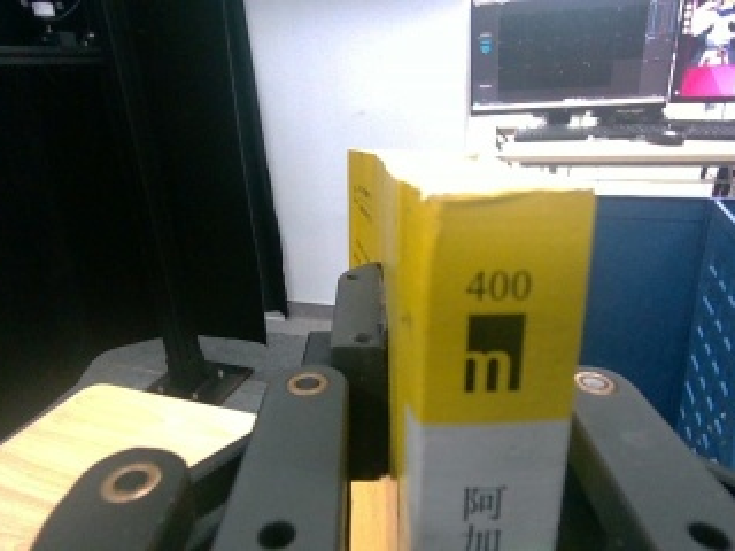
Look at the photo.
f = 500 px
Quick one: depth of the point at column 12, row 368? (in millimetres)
Its depth is about 1301 mm.

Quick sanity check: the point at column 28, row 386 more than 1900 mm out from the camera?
no

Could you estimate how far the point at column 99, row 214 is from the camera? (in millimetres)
It's about 1504 mm away.

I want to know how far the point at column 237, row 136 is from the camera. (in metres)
I'd estimate 1.391 m.

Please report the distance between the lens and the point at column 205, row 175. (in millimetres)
Its depth is about 1465 mm.

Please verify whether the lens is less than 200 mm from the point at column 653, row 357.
no

